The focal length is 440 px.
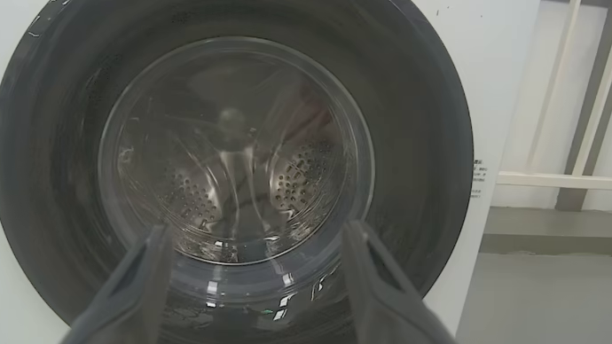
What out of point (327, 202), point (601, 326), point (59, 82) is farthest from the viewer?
point (601, 326)

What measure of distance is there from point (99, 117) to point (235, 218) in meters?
0.195

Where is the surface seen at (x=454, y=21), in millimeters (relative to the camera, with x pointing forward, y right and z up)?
(446, 148, 150)

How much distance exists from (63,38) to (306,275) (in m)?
0.365

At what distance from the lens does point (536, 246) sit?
4.765ft

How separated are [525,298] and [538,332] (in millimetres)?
136

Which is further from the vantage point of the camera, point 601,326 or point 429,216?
point 601,326

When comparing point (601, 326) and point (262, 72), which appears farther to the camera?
point (601, 326)

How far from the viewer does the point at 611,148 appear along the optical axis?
159.2 centimetres

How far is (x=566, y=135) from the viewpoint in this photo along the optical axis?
157.4 cm

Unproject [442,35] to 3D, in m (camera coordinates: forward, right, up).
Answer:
(0.448, 0.136, 0.137)

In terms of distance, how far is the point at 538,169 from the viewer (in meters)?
1.602

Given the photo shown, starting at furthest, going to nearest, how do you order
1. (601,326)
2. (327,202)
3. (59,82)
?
(601,326)
(327,202)
(59,82)

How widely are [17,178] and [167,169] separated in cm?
15.4

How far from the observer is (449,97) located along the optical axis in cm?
42.5

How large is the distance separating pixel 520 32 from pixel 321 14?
21.6 centimetres

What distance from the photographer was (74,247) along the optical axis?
1.383 feet

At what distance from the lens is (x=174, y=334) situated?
47.1cm

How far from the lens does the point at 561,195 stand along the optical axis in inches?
66.66

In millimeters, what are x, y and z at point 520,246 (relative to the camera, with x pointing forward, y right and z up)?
(1444, 673, -234)

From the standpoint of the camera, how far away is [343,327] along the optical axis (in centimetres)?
48.9

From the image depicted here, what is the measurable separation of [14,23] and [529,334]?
1141mm
